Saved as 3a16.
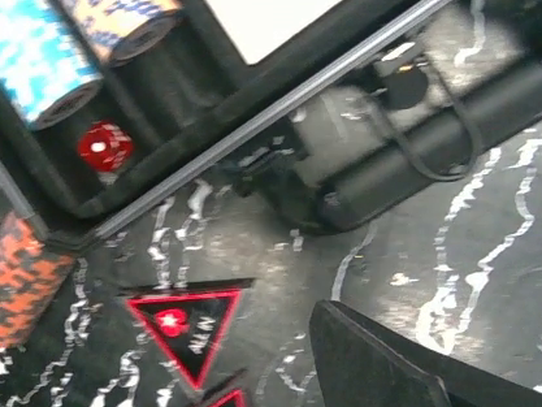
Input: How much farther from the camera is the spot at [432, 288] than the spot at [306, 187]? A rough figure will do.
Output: 4 cm more distance.
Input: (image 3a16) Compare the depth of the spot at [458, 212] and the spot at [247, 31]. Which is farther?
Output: The spot at [458, 212], it's more distant.
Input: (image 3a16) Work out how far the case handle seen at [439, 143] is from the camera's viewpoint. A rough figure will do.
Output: 24 cm, roughly.
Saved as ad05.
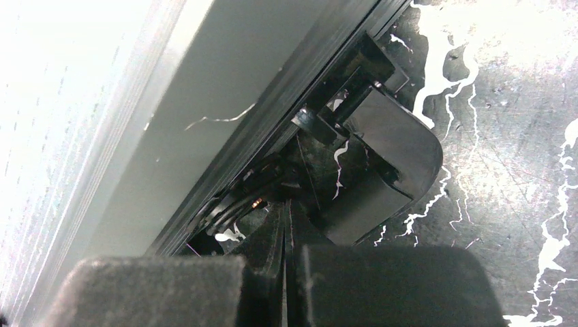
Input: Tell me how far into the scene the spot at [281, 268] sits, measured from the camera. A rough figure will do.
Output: About 7 cm from the camera.
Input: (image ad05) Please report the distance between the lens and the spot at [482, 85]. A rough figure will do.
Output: The spot at [482, 85] sits about 12 cm away.
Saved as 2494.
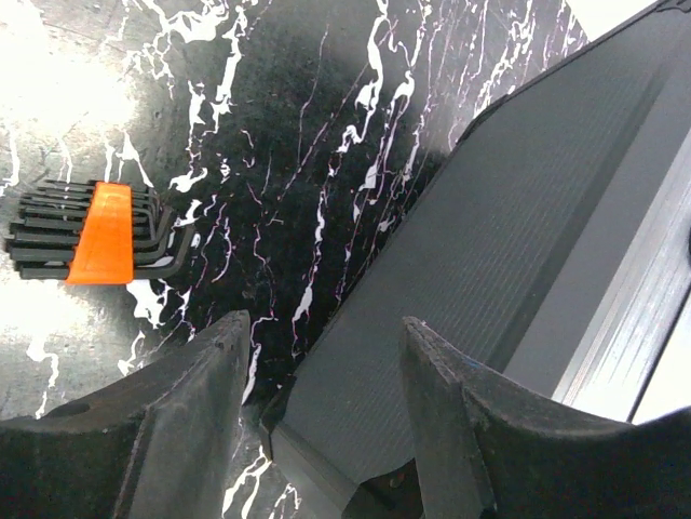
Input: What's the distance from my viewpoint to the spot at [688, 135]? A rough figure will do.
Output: Maybe 17 cm.
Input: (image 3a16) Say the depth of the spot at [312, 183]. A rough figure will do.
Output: Close to 27 cm.
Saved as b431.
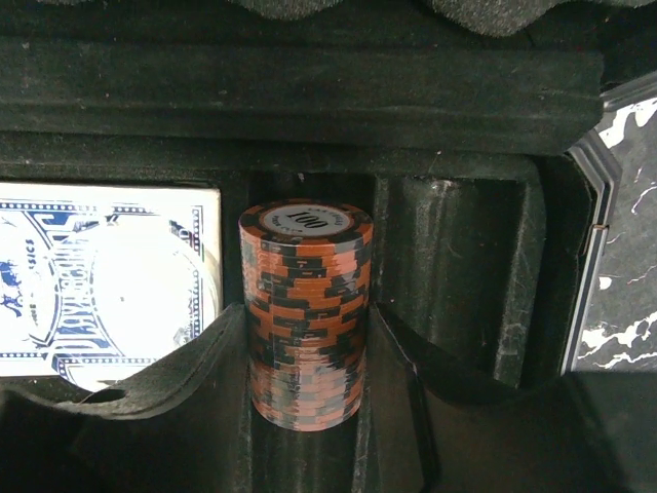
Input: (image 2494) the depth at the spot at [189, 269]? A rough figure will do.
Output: Approximately 27 cm.
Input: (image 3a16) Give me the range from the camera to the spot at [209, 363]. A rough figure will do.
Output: The spot at [209, 363] sits about 28 cm away.
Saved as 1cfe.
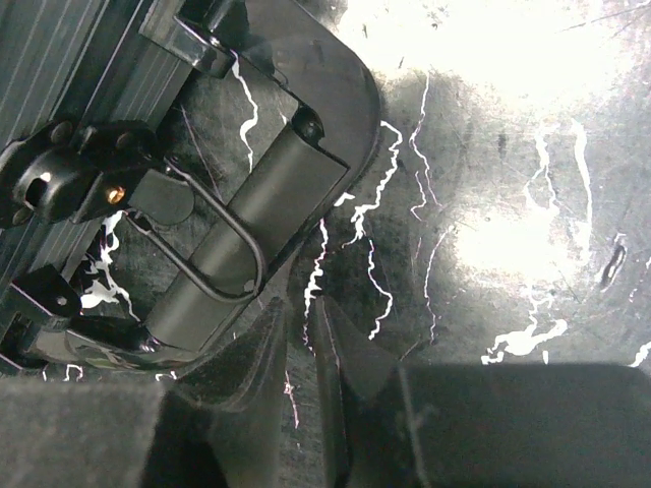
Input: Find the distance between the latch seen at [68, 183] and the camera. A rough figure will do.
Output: Maybe 10 cm.
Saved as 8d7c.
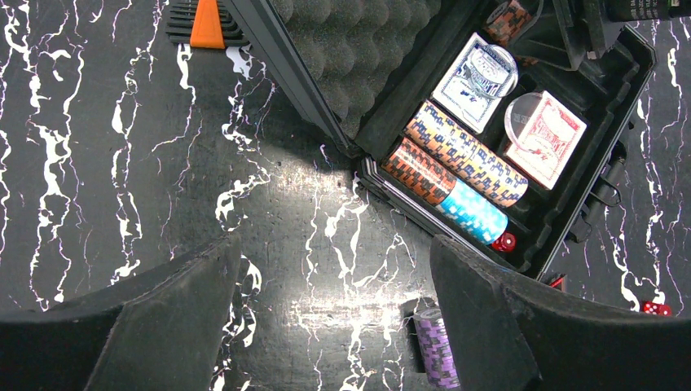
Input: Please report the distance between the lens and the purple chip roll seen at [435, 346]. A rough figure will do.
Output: Its depth is about 33 cm.
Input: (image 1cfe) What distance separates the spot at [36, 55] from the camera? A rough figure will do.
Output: About 8 cm from the camera.
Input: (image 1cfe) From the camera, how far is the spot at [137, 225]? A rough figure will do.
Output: The depth is 14 cm.
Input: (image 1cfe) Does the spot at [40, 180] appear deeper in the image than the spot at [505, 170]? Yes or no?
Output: No
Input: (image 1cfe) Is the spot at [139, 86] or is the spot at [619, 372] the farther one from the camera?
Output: The spot at [139, 86] is farther.
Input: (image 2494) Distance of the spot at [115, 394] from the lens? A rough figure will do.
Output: Close to 8 cm.
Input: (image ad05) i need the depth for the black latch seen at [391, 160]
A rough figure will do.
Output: The camera is 11 cm from the black latch seen at [391, 160].
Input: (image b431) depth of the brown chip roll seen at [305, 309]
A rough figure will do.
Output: About 12 cm.
